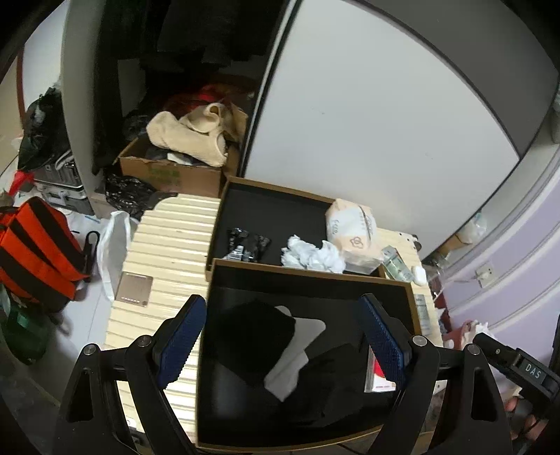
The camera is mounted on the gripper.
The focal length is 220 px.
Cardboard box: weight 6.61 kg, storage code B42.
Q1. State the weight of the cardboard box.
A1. 6.61 kg

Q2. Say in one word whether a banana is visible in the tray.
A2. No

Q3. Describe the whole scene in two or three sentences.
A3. A black divided tray sits on a pale slatted surface, holding crumpled white material, a dark crumpled item and a few other small objects. Dark gripper fingers reach in from the bottom of the view. Behind the tray are a large white panel and a cardboard box with beige cloth on it, with more clutter to the left.

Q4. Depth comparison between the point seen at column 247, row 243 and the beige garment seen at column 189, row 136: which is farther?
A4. The beige garment is further away.

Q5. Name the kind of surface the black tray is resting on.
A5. A pale slatted surface

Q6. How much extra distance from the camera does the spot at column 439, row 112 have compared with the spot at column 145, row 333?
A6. By about 6.0cm.

